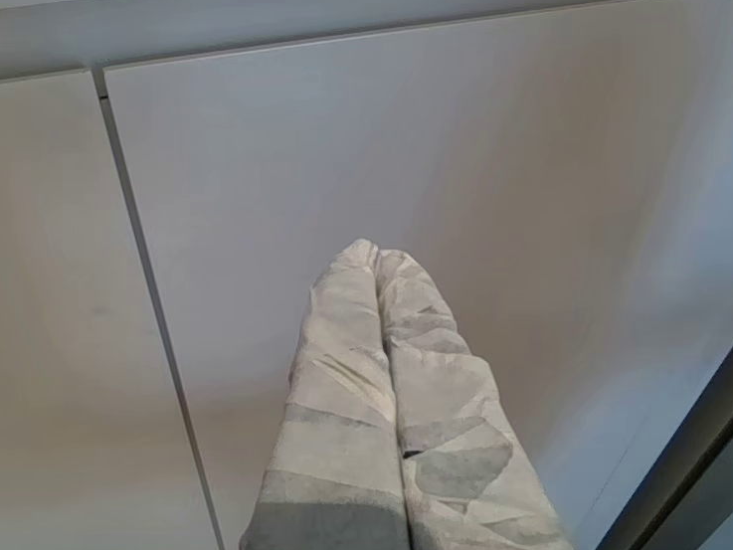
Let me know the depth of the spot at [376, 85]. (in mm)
336 millimetres
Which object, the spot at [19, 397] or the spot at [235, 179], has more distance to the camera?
the spot at [19, 397]
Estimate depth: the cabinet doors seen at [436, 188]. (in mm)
392 millimetres
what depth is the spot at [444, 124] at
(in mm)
365 millimetres
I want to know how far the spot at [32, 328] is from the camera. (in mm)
373 millimetres
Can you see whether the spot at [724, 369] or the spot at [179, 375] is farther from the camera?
the spot at [724, 369]
